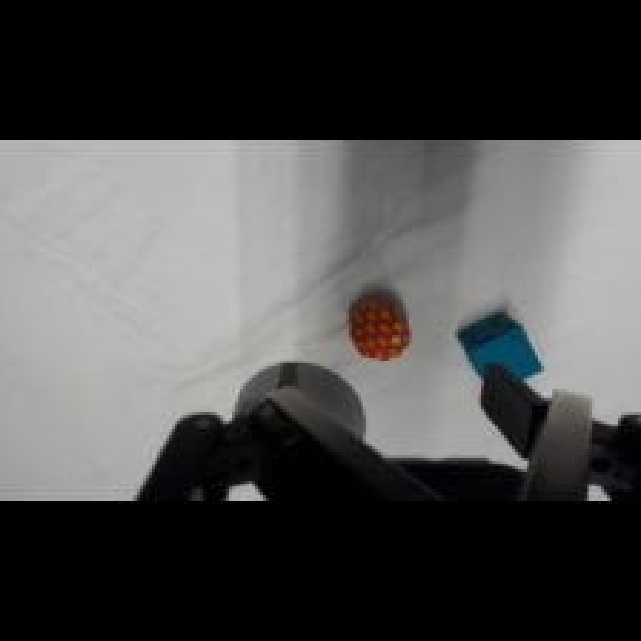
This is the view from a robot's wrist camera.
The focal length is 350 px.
<question>From the camera's point of view, is the spot at <187, 387> or the spot at <444, 193> farther away?
1) the spot at <187, 387>
2) the spot at <444, 193></question>
<answer>1) the spot at <187, 387></answer>
<question>Can you tell how far the blue cube @ <502, 344> is from the camera?
1) 170 mm
2) 349 mm</question>
<answer>2) 349 mm</answer>
<question>From the camera's viewpoint, is the spot at <264, 330> closer in than the spot at <387, 341>?
1) No
2) Yes</question>
<answer>1) No</answer>
<question>Guess how far the spot at <396, 207> is from the lens.
1) 206 mm
2) 115 mm
3) 64 mm
4) 370 mm</question>
<answer>4) 370 mm</answer>
<question>What's the range from the camera to the spot at <413, 155>?
1) 517 mm
2) 355 mm
3) 753 mm</question>
<answer>2) 355 mm</answer>
